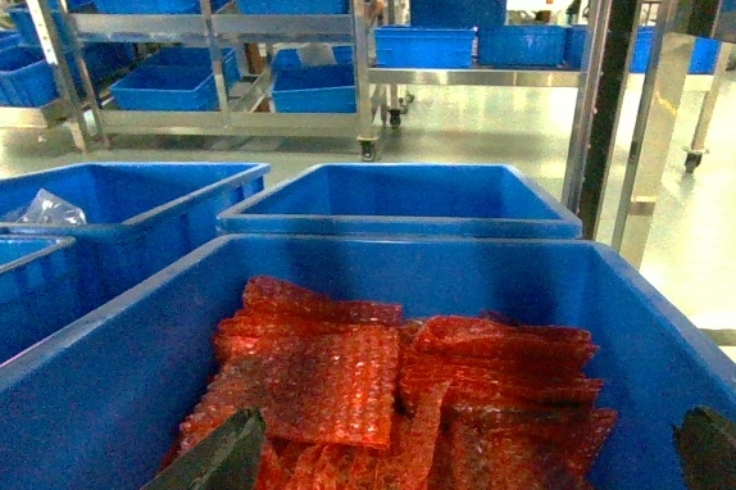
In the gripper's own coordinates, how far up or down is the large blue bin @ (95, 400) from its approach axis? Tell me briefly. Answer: Go 11.6 centimetres down.
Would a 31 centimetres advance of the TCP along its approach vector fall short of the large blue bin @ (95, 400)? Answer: No.
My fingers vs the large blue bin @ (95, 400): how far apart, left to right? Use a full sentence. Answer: In the left-right direction, the large blue bin @ (95, 400) is displaced from the claw by 18.8 centimetres left.
